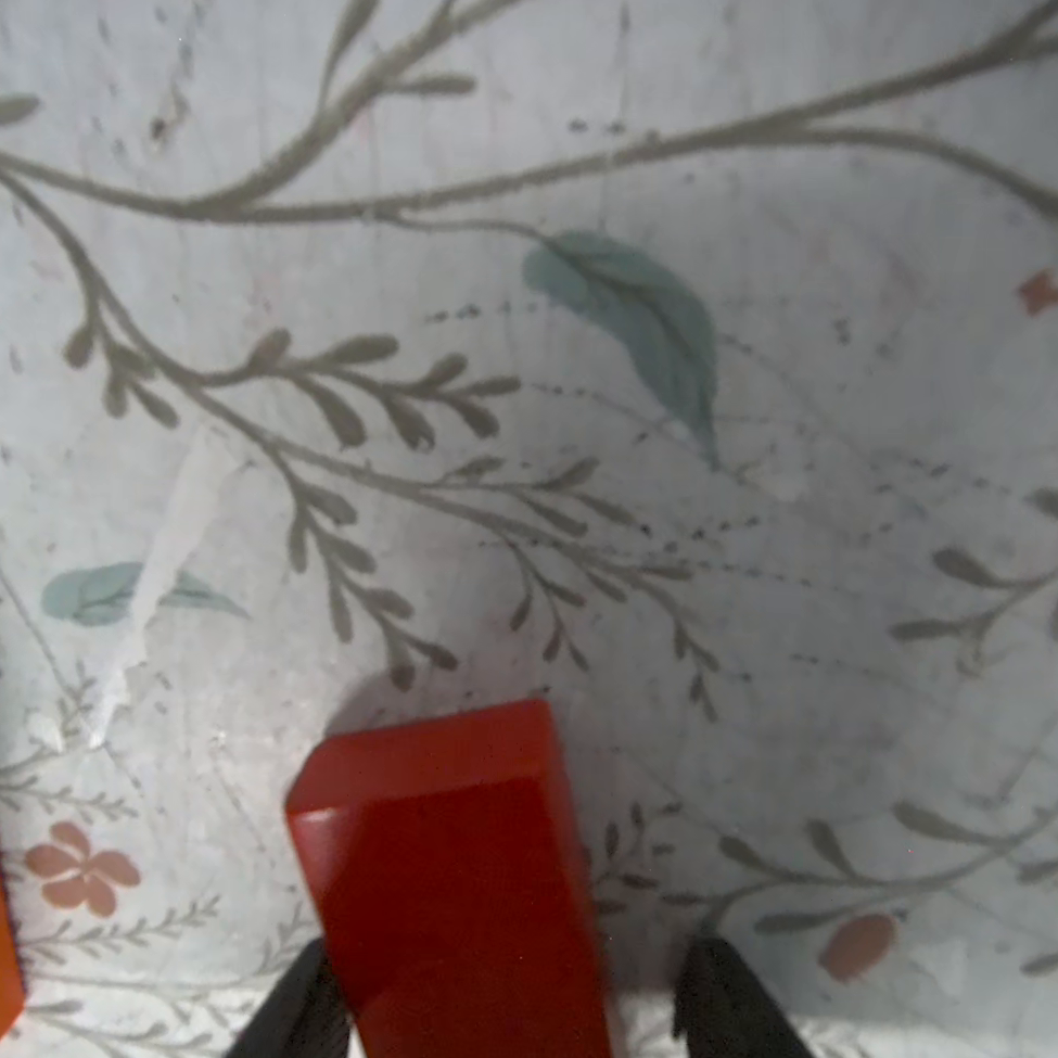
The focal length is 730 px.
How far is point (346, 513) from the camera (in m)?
0.082
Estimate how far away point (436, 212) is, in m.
0.073
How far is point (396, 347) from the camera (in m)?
0.077
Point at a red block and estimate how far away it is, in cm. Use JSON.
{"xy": [431, 812], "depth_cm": 7.6}
